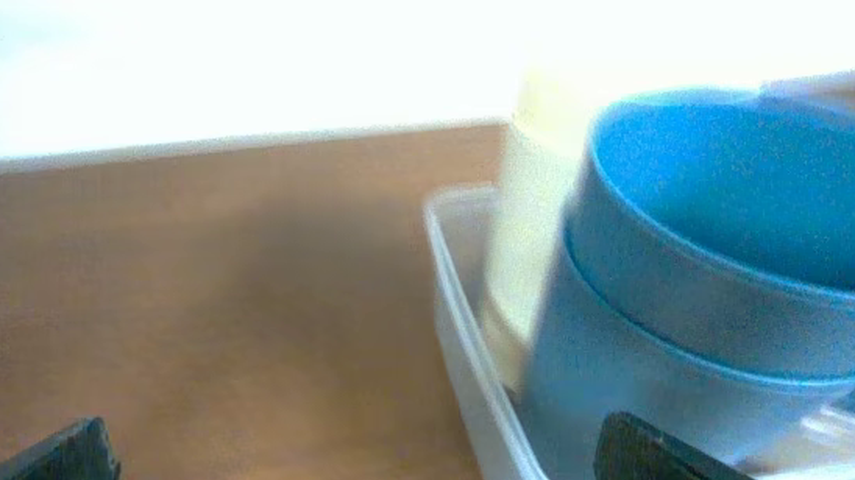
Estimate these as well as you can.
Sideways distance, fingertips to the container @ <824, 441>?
20.1 centimeters right

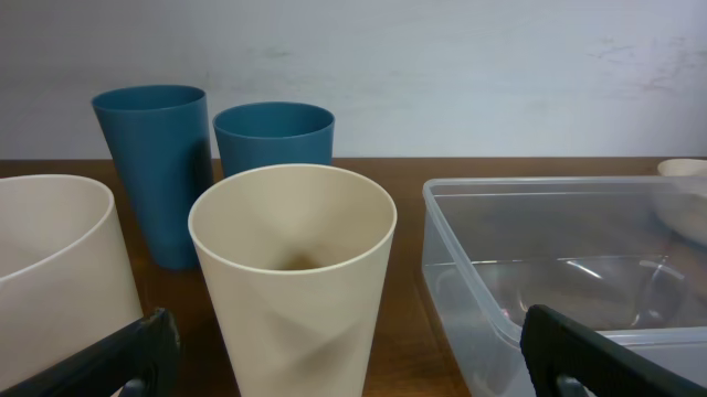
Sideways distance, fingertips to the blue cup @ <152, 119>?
15.8 centimeters left

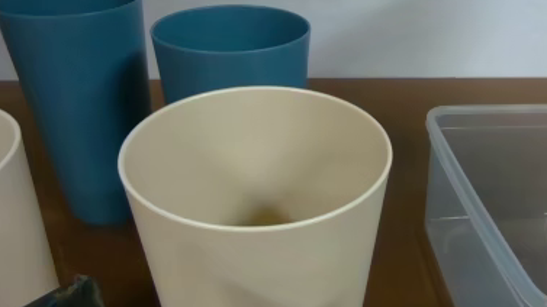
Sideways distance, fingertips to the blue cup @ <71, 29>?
15.8 centimeters left

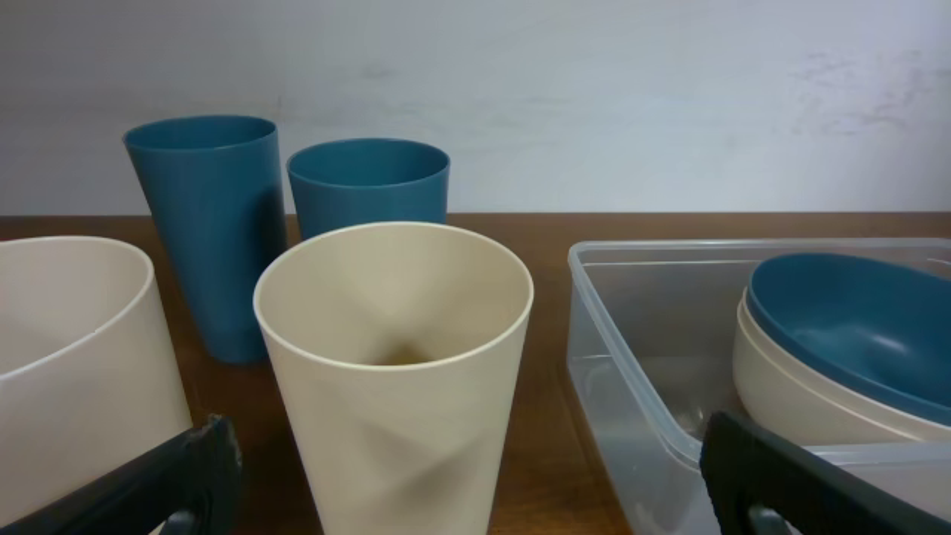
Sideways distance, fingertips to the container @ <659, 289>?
13.5 centimeters right

